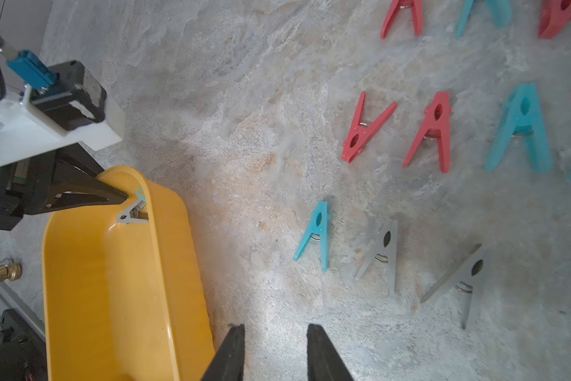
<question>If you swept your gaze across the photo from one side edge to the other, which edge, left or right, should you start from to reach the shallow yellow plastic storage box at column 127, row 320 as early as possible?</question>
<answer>left</answer>
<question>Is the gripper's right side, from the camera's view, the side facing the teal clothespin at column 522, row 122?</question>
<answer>yes</answer>
